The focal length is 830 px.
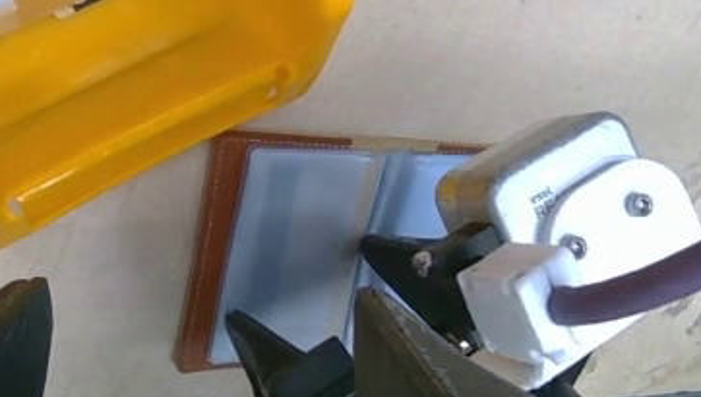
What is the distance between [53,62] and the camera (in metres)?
0.263

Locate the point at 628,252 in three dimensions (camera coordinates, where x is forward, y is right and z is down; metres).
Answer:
(0.187, 0.058, 0.011)

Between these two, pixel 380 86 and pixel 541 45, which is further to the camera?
pixel 541 45

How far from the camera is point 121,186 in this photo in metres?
0.298

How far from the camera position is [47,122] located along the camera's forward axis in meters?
0.259

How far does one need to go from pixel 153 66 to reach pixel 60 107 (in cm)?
3.4

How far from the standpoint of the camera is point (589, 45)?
38.3cm

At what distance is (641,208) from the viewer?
19.1cm

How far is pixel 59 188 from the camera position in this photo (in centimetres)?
23.7

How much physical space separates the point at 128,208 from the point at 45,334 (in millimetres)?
168

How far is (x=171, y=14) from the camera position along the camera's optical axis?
0.913 feet

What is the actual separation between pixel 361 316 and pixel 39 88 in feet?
0.572

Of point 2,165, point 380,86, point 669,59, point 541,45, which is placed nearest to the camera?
point 2,165

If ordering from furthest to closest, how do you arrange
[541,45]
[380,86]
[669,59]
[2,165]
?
[669,59]
[541,45]
[380,86]
[2,165]

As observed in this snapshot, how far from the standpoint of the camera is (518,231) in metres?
0.177

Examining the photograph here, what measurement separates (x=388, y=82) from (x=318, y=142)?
0.126ft

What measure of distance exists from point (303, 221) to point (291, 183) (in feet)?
0.060

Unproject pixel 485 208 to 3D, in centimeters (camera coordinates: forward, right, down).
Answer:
(17.7, 2.7, 0.2)

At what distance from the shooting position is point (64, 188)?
0.783 ft

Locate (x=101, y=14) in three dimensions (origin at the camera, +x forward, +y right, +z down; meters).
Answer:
(0.266, -0.083, -0.061)

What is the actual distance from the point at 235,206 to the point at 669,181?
0.169 metres

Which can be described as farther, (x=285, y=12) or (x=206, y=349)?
(x=206, y=349)

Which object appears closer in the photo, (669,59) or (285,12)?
(285,12)
